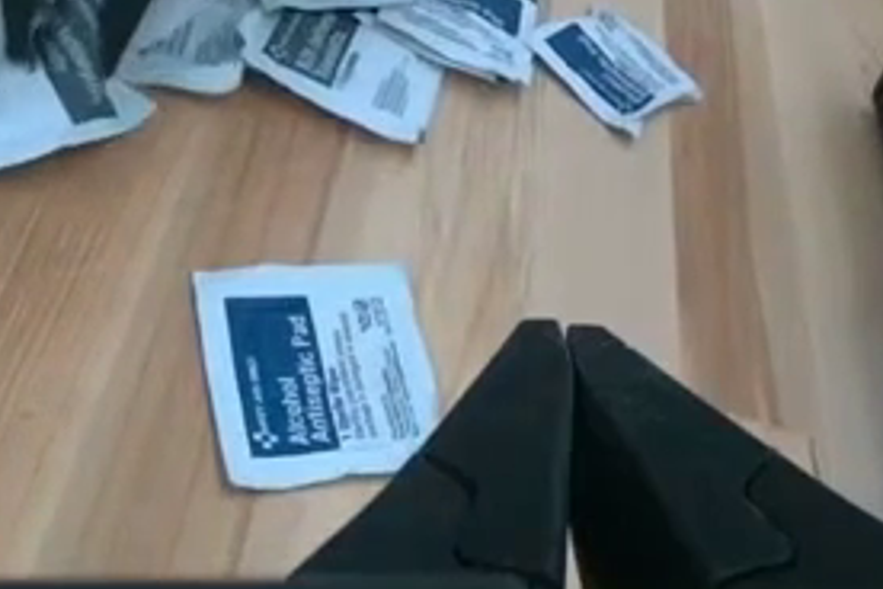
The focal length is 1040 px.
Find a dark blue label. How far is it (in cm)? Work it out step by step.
Position in the image: (283, 385)
Endpoints: (265, 299), (295, 452)
Span in the image = sqrt((295 - 265)**2 + (452 - 299)**2) = 156 px
Physical span ~ 3.5 cm
Distance from the camera = focal length * physical span / span in the image = 1040 * 3.5 / 156 = 23.3 cm
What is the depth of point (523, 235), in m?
0.27
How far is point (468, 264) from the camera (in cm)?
25.9
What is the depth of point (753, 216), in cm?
31.8
